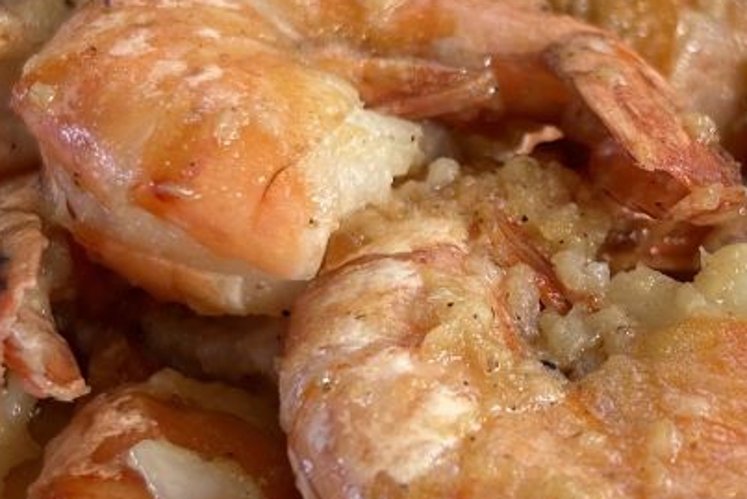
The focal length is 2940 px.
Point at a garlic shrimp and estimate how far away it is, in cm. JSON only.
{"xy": [317, 114], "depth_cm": 32.4}
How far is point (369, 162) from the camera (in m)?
0.326
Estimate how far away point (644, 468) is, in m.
0.295
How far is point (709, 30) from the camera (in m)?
0.360
